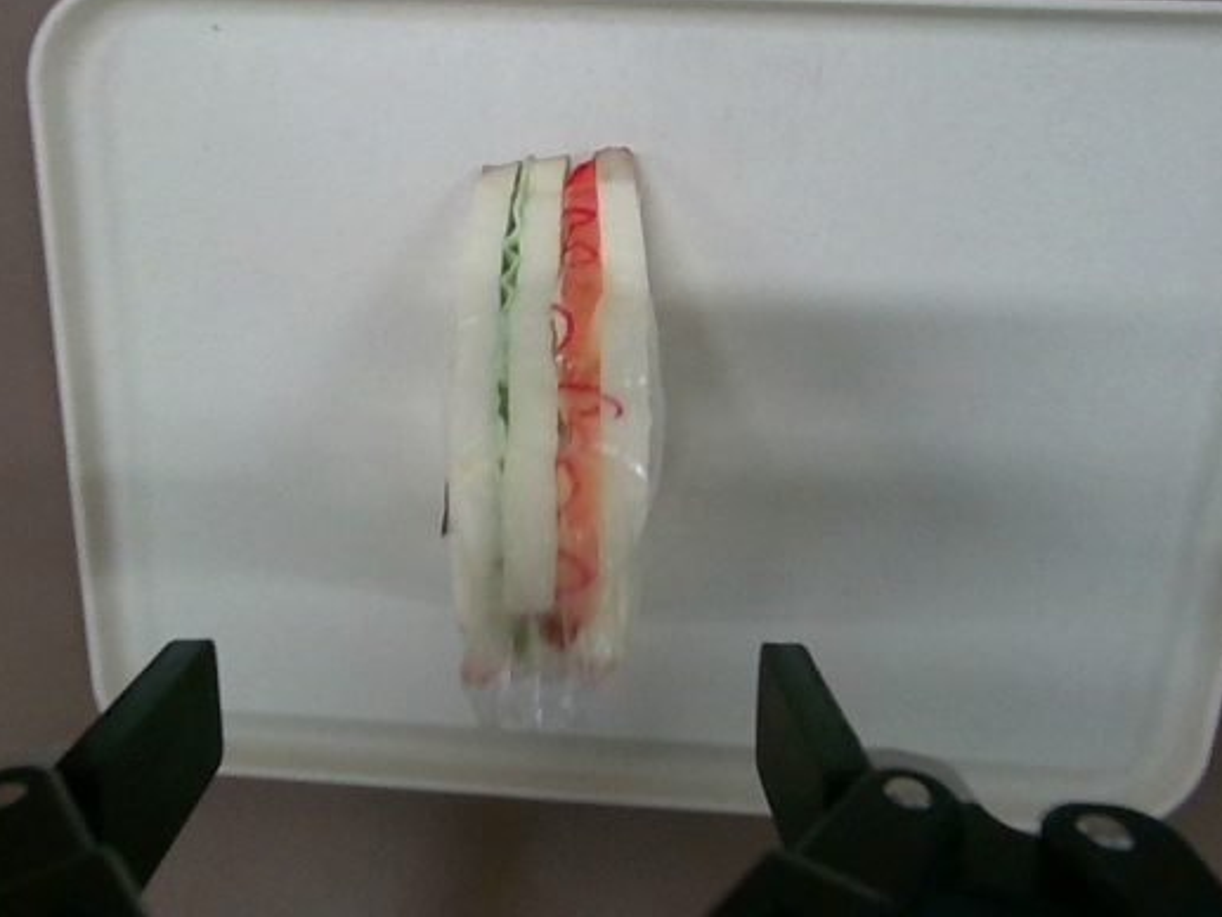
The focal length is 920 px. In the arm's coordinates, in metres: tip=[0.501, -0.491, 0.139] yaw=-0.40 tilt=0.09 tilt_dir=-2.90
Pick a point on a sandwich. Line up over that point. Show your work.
Sandwich: at (551, 421)
Spot straight below the gripper: (519, 564)
Error right in the picture ≈ 0.007 m
Error up in the picture ≈ 0.028 m
Picture right, in the arm's axes = (cos(yaw), sin(yaw)) = (cos(-0.40), sin(-0.40)) = (0.921, -0.389)
Picture up, in the arm's axes = (-sin(yaw), cos(yaw)) = (0.389, 0.921)
Move = error right × picture right + error up × picture up = 0.007 × (0.921, -0.389) + 0.028 × (0.389, 0.921) = (0.017, 0.023) m
Target = tip + move = (0.501, -0.491) + (0.017, 0.023) = (0.518, -0.468) m
Length of the move = √(0.017² + 0.023²) = 0.029 m
Lined up to begin with (within 0.02 m)? 0.029 ≥ 0.02, so no
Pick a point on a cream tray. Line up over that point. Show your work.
Cream tray: at (937, 256)
Spot straight below the gripper: (519, 564)
Error right in the picture ≈ 0.117 m
Error up in the picture ≈ 0.057 m
Picture right, in the arm's axes = (cos(yaw), sin(yaw)) = (cos(-0.40), sin(-0.40)) = (0.921, -0.389)
Picture up, in the arm's axes = (-sin(yaw), cos(yaw)) = (0.389, 0.921)
Move = error right × picture right + error up × picture up = 0.117 × (0.921, -0.389) + 0.057 × (0.389, 0.921) = (0.130, 0.007) m
Target = tip + move = (0.501, -0.491) + (0.130, 0.007) = (0.631, -0.484) m
Length of the move = √(0.130² + 0.007²) = 0.130 m
Lined up to begin with (within 0.02 m)? 0.130 ≥ 0.02, so no
